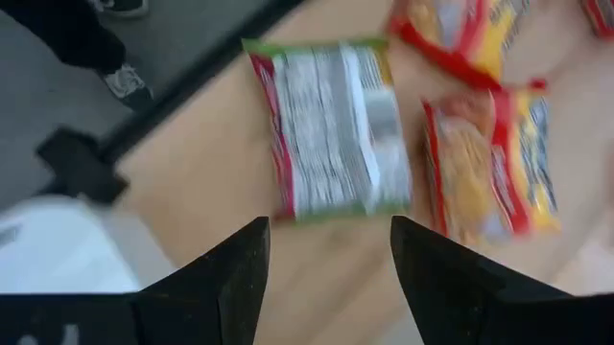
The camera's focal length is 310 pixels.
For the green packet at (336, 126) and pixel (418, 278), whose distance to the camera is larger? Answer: Looks like the green packet at (336, 126).
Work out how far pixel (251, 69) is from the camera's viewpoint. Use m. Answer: 0.231 metres.
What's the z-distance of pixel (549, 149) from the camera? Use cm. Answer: About 28.8 centimetres from the camera.
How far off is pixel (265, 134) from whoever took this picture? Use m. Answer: It's about 0.232 metres away.
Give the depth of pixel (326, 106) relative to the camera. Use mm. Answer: 209 millimetres from the camera.
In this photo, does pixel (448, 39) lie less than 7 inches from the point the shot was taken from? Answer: No.
